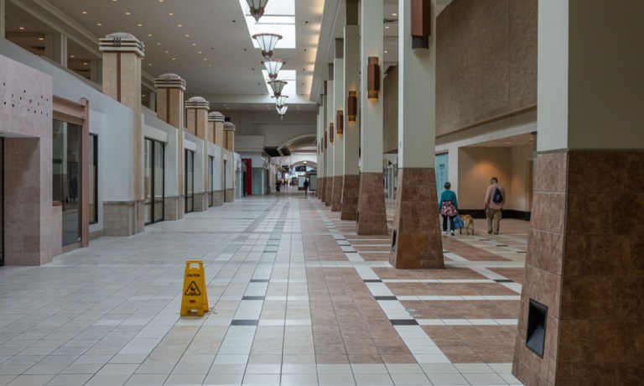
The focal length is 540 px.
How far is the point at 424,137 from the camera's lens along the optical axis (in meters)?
8.58

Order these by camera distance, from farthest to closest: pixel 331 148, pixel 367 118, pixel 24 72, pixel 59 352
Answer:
pixel 331 148
pixel 367 118
pixel 24 72
pixel 59 352

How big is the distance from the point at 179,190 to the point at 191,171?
3.63m

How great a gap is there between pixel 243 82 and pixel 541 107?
3411cm

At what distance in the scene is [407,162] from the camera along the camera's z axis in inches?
336

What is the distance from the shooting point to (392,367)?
3.94m

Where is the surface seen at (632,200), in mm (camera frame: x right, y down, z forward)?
(1912, 44, 3344)

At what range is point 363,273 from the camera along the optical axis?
313 inches

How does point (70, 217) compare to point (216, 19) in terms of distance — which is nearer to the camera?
point (70, 217)

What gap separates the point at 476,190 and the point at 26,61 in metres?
15.7

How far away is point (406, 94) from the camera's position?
28.2 ft

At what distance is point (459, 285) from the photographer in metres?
7.01

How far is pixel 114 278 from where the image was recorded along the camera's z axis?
7.50m

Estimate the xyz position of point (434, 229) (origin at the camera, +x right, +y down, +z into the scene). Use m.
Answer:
(1.76, 0.57, 8.48)

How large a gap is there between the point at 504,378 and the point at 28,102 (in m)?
7.65

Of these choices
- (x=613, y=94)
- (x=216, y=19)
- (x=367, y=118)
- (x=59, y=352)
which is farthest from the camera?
(x=216, y=19)

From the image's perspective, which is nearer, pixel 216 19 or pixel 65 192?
pixel 65 192

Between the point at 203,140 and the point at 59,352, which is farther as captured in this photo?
the point at 203,140

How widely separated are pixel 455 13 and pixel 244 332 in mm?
16453

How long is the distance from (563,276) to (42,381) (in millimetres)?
3449

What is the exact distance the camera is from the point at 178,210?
18391mm

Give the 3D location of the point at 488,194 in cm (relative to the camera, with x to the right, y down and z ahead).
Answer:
(418, 3, 1365)

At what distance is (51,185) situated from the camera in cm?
899
